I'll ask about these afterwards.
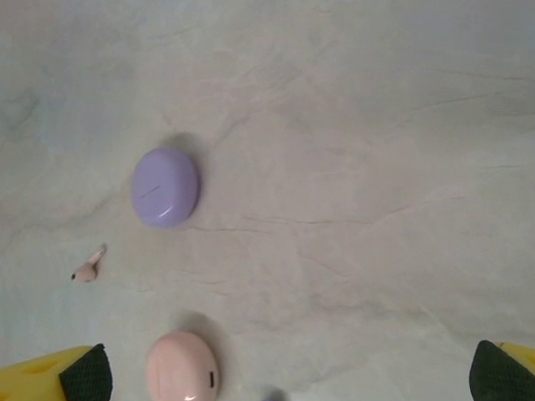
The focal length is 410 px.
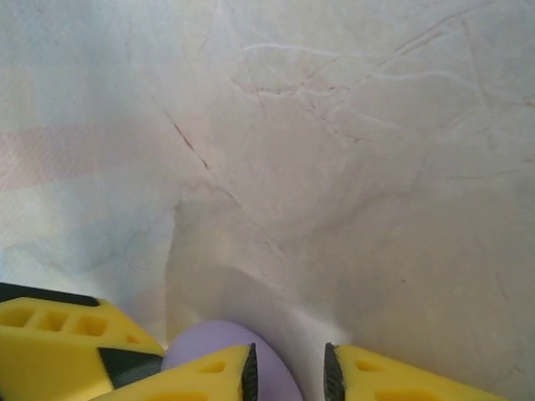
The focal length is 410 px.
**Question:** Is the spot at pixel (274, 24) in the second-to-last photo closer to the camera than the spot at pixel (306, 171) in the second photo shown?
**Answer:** No

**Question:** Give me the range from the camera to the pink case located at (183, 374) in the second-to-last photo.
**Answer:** 8.6 in

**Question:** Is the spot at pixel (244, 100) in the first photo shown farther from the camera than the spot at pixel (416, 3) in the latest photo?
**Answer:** Yes

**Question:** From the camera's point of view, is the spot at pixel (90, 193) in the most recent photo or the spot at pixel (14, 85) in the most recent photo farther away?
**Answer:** The spot at pixel (14, 85) in the most recent photo

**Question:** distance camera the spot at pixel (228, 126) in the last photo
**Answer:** 4.0 in

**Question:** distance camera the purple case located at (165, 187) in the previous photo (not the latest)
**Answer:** 9.3 in

